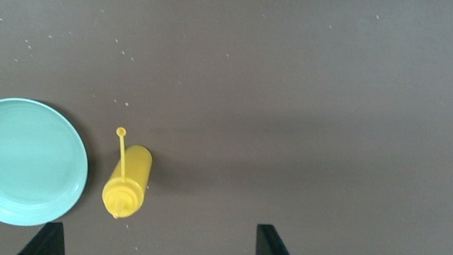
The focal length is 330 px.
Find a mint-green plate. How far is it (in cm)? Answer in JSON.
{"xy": [21, 165], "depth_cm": 50.8}
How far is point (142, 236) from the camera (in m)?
0.540
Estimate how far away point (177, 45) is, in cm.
48.9
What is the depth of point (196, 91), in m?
0.501
